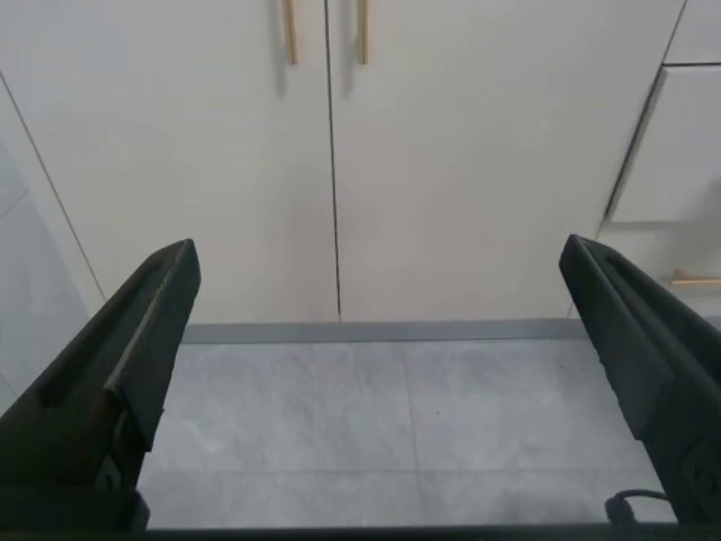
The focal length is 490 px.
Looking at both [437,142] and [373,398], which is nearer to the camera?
[437,142]

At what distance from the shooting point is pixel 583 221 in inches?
30.88

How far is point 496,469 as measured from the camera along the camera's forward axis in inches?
33.14

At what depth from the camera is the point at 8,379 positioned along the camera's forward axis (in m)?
0.639

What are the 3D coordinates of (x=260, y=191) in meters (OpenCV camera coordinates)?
(-0.148, -0.117, 0.721)

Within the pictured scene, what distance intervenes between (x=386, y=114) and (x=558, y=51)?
8.80 inches

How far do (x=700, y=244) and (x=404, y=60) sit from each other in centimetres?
59.8

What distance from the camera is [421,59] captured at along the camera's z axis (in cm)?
60.7

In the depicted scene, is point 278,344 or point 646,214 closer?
point 646,214

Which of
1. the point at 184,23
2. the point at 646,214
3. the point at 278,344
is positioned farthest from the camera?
the point at 278,344

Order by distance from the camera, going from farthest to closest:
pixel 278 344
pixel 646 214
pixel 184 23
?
pixel 278 344 → pixel 646 214 → pixel 184 23

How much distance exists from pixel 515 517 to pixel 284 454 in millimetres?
397

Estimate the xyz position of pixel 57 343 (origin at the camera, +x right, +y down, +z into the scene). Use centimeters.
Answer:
(-48.2, 11.6, 75.7)

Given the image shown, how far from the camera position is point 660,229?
0.800 meters

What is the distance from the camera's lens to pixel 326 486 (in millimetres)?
817

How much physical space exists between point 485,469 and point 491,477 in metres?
0.015

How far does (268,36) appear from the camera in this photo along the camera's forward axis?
22.88 inches

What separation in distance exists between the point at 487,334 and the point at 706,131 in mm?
523

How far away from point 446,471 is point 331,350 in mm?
325

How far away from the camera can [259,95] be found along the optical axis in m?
0.627

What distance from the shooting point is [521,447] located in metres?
0.871

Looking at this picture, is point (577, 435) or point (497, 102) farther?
point (577, 435)

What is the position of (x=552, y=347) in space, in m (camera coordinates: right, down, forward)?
(0.400, 0.162, 1.024)
